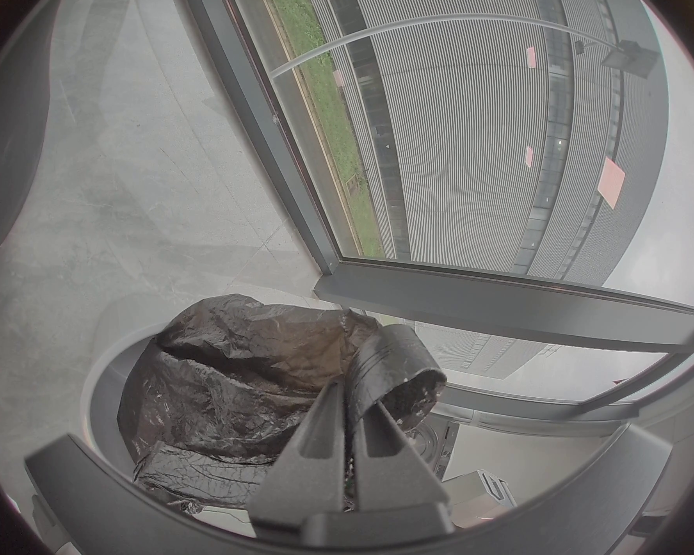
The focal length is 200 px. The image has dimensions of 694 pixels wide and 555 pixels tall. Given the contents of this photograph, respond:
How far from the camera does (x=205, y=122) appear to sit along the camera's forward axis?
0.295 m

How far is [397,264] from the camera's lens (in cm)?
67.5

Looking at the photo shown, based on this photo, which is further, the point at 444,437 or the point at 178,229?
the point at 444,437

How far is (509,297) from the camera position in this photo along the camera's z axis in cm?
48.2

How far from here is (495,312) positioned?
47.2cm

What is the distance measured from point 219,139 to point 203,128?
42mm

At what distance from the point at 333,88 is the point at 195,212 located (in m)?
0.408

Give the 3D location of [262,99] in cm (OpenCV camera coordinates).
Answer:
(-19.5, -41.1, 35.0)

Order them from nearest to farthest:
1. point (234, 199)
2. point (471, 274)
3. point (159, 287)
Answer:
point (159, 287) → point (234, 199) → point (471, 274)

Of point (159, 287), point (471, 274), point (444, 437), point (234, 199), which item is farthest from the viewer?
point (444, 437)

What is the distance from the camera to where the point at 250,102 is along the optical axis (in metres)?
0.328

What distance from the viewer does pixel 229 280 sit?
426mm

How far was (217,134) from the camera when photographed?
1.066 ft

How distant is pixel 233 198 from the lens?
40.0 cm

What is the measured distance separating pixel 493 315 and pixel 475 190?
12.89 inches

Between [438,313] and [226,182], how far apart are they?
2.031 ft

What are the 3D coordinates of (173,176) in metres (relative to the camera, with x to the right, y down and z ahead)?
(-0.320, -0.183, 0.274)

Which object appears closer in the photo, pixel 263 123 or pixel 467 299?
pixel 263 123

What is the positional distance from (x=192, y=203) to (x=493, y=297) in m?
0.769

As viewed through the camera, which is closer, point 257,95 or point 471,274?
point 257,95

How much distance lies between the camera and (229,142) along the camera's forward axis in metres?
0.354

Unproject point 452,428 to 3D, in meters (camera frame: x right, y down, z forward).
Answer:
(0.926, 1.327, 1.401)

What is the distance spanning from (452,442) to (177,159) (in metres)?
2.291
